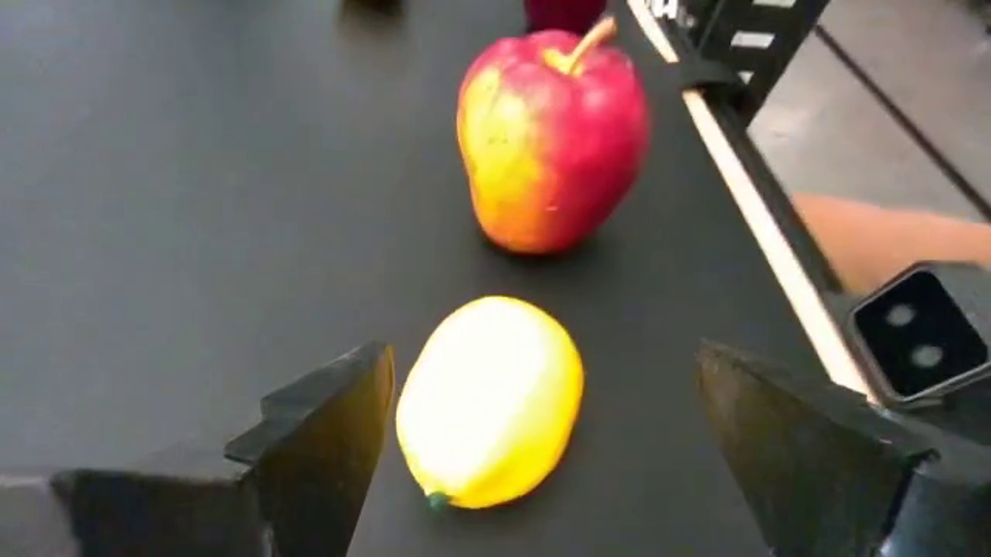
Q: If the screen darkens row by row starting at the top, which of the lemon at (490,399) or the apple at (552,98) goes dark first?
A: the apple
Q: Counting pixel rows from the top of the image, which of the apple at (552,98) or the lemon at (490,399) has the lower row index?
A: the apple
